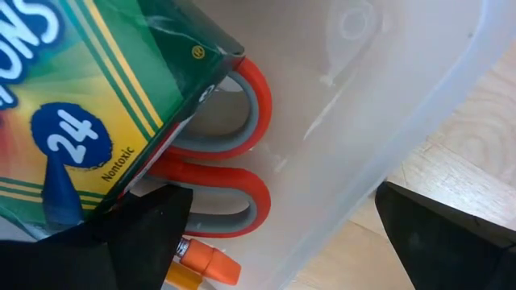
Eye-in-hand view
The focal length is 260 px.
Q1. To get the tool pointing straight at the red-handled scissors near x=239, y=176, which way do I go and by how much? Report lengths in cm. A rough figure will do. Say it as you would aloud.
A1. Two centimetres left and one centimetre up

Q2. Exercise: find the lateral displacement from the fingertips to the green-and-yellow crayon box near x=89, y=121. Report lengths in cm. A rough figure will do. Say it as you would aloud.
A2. Five centimetres left

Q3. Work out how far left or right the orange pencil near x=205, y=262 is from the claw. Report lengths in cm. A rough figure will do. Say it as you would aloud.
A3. Three centimetres left

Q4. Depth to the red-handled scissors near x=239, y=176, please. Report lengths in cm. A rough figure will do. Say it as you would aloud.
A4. Ten centimetres

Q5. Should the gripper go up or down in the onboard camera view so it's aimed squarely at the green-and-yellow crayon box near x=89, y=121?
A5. Up

